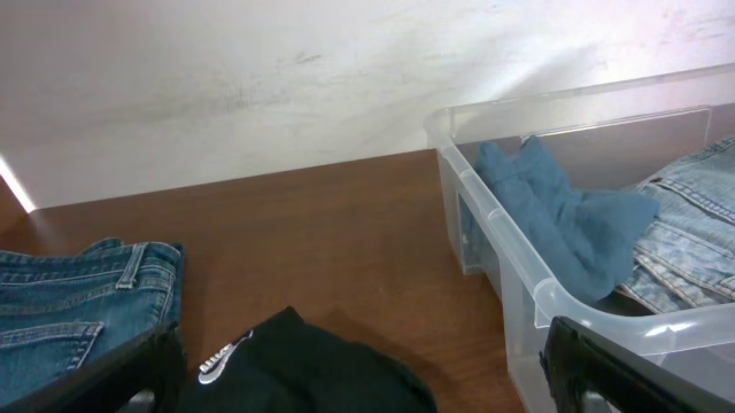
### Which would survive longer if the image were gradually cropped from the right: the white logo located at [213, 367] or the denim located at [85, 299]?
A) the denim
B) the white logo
A

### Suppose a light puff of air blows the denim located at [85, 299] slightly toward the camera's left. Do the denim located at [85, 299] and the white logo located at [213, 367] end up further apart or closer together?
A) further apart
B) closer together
A

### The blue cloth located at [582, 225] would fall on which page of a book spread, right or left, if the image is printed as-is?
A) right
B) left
A

